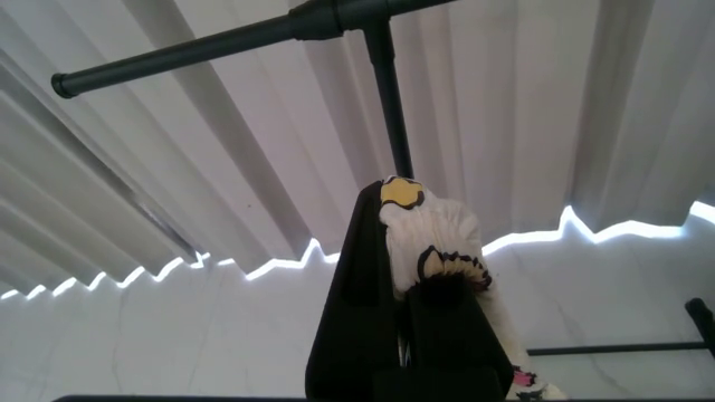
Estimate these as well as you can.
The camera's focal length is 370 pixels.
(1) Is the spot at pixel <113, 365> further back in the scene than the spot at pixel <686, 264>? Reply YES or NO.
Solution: YES
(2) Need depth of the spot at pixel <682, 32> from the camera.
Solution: 77.4 cm
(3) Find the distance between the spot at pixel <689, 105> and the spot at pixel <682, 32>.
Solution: 22.0 cm
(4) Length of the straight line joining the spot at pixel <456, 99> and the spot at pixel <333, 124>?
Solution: 31.9 cm
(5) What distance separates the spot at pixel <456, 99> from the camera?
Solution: 92.2 cm
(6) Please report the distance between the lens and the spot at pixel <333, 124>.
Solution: 93.6 cm
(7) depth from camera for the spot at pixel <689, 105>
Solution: 89.9 cm
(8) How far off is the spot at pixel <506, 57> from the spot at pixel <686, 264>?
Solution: 92.7 cm
